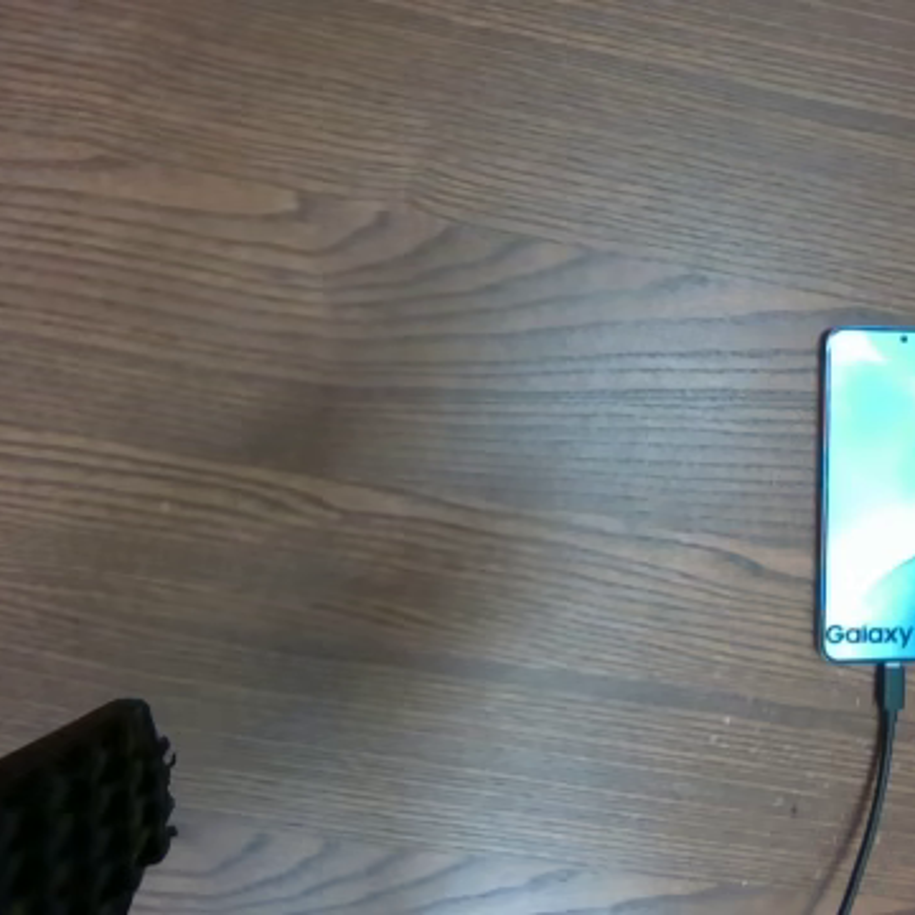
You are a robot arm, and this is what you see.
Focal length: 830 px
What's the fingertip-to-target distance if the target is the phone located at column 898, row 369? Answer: About 33.8 centimetres.
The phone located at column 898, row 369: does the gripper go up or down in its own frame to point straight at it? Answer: Down.
